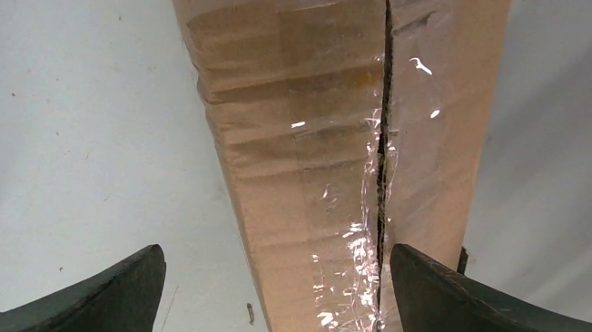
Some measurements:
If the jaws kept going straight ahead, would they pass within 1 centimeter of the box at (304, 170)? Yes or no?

No

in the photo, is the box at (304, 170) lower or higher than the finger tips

Higher

